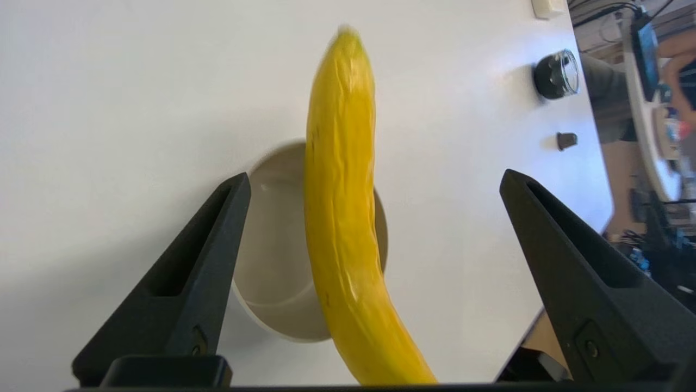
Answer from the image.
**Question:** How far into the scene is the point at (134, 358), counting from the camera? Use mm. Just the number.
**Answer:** 58

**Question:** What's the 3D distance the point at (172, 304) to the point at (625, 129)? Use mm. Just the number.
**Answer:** 1423

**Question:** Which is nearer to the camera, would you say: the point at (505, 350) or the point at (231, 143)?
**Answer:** point at (231, 143)

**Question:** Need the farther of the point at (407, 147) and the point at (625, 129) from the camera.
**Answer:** point at (625, 129)

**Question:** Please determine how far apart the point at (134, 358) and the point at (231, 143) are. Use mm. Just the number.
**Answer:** 198

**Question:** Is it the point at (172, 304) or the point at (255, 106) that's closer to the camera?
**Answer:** point at (172, 304)

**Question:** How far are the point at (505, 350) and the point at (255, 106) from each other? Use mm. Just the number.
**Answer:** 426

